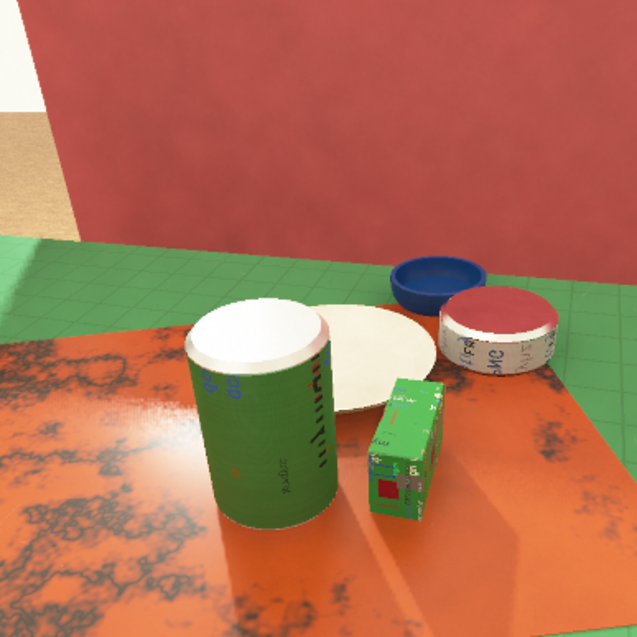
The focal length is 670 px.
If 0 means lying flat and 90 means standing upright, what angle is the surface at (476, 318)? 0°
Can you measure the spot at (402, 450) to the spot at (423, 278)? 29.8 centimetres
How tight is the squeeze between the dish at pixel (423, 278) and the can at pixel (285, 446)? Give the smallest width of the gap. 19.4 centimetres
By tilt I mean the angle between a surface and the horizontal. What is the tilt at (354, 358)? 0°
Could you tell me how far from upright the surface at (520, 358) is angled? 0°
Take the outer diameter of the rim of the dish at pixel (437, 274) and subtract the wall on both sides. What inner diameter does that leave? 7.3 centimetres
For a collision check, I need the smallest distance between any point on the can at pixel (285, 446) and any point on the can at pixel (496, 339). 13.9 centimetres
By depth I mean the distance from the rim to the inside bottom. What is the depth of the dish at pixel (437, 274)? 1.7 centimetres
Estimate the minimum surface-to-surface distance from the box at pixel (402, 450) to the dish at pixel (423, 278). 15.8 centimetres
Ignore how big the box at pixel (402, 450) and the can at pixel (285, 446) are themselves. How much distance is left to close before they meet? 2.1 centimetres
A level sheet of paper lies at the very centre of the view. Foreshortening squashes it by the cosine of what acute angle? 62°
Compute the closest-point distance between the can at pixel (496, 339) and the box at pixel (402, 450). 8.0 centimetres
